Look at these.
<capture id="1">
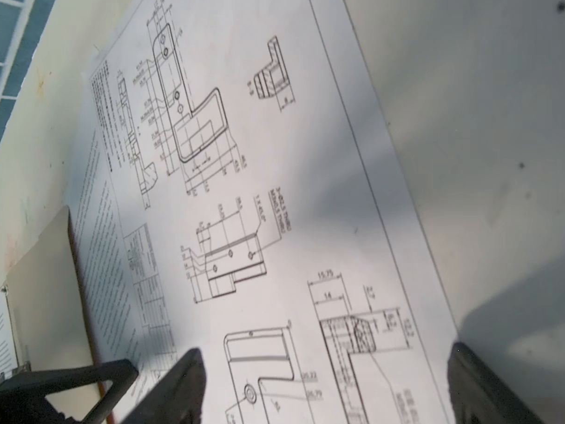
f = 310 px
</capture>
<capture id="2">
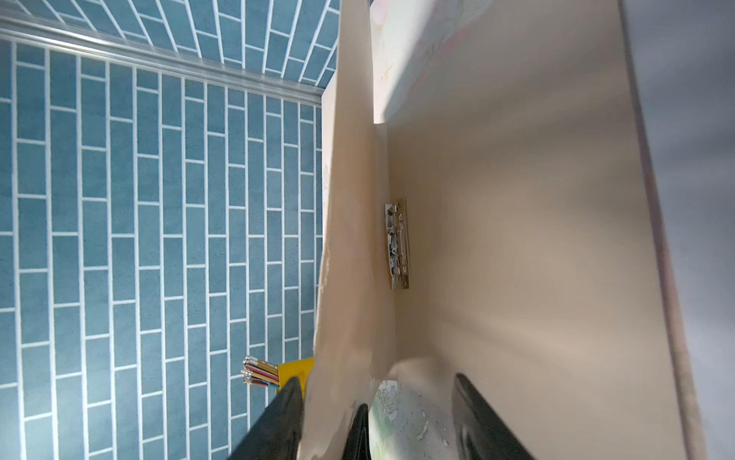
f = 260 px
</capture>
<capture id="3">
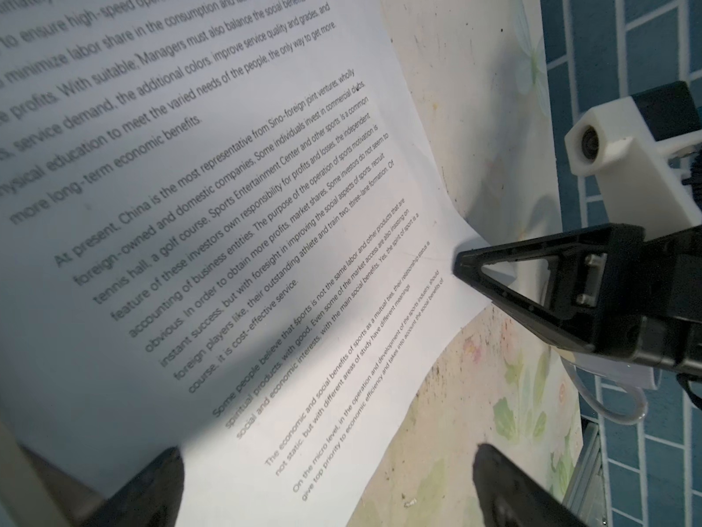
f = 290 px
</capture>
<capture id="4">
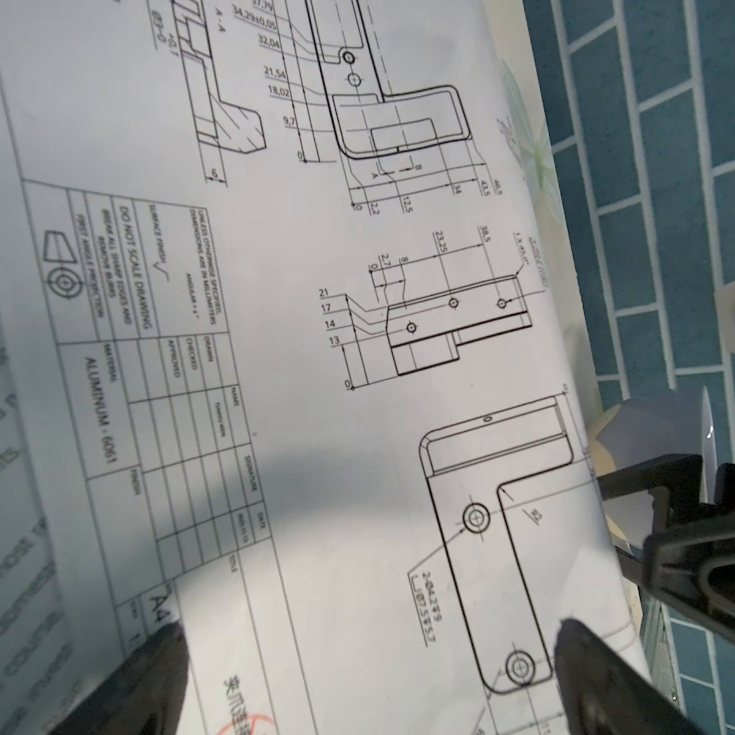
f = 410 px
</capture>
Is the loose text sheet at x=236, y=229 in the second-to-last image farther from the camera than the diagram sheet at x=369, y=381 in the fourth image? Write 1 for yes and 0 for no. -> 0
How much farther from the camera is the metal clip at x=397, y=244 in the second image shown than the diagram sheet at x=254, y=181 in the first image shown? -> 6.9 inches.
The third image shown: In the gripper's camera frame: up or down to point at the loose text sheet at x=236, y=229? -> Up.
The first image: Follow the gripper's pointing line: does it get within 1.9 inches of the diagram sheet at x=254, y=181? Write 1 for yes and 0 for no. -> 1
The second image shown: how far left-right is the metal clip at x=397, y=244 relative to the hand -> Right 1.3 inches.
